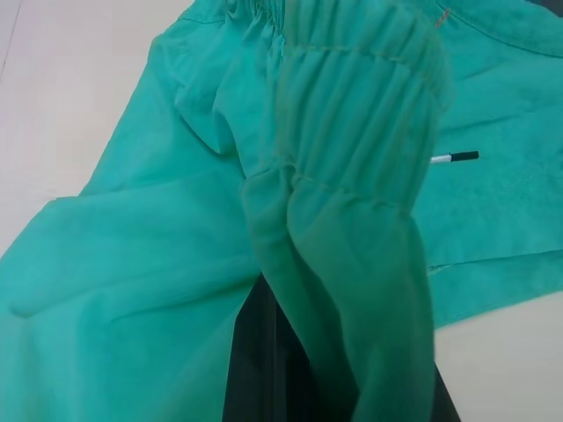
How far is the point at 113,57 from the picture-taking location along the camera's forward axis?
267 mm

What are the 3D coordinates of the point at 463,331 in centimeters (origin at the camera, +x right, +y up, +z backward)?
(6.7, -4.4, -12.9)

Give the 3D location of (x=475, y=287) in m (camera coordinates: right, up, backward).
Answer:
(0.070, -0.027, -0.126)

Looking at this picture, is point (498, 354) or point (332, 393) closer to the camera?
point (332, 393)

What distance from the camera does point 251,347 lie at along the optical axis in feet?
0.201

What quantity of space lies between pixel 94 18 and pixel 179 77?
23.5 centimetres

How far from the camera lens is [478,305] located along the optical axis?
126 mm

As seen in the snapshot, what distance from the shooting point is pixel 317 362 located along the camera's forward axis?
64 millimetres

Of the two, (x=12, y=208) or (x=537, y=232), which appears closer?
(x=537, y=232)

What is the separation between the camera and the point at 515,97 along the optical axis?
13.3cm

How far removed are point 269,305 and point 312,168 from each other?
27 millimetres

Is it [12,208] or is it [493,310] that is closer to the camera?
[493,310]

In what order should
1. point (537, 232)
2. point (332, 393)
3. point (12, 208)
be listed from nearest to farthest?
point (332, 393)
point (537, 232)
point (12, 208)

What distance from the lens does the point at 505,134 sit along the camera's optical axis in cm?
13.1

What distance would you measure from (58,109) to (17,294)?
0.165 m

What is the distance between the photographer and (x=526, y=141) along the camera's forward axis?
12.9 cm

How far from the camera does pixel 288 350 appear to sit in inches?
2.39

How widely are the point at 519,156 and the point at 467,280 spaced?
0.051m

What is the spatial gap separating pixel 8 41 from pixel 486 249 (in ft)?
1.389

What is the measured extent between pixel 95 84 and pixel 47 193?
9.3cm

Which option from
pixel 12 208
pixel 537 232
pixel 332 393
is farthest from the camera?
pixel 12 208

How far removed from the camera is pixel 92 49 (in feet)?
0.918

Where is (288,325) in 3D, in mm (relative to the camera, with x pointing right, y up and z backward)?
(1, -20, -64)
